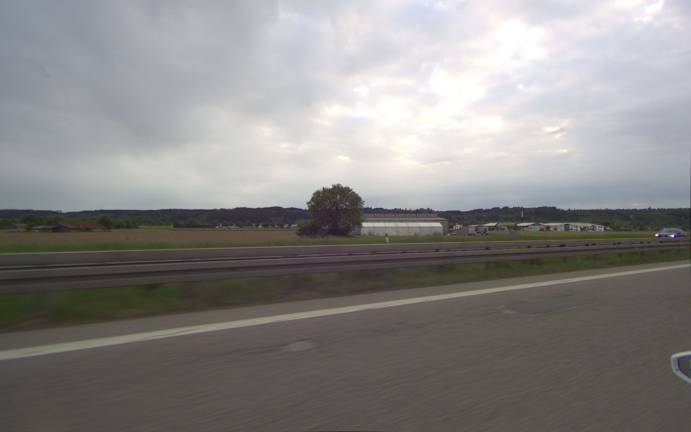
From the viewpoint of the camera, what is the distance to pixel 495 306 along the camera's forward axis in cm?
622

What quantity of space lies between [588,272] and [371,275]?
7.20 meters

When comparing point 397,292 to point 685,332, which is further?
point 397,292

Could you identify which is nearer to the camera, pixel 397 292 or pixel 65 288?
pixel 65 288

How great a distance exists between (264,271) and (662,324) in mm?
6423

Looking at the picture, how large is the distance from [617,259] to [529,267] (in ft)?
17.5

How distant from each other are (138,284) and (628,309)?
819 centimetres

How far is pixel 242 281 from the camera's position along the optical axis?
7.39 m

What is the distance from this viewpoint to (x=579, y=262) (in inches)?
476

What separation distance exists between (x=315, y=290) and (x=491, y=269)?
5377 millimetres

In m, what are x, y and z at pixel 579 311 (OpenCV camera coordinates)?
(3.89, 1.50, 5.95)

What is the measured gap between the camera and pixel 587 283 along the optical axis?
350 inches

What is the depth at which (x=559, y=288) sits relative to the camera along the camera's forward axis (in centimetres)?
802

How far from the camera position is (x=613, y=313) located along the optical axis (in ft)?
19.5

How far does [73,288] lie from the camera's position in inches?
202

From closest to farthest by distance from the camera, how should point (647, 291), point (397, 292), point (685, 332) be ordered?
point (685, 332) → point (397, 292) → point (647, 291)

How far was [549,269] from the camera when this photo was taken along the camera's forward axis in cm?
1080

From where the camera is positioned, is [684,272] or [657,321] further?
[684,272]

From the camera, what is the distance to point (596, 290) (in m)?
7.94

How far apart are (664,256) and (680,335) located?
14.0 metres

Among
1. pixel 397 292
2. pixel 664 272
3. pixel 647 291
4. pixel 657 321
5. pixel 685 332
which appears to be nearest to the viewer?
pixel 685 332

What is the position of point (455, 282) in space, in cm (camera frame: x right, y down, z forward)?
(256, 147, 844)

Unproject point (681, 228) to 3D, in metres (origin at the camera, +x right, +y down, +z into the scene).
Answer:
(38.31, 1.12, 40.74)
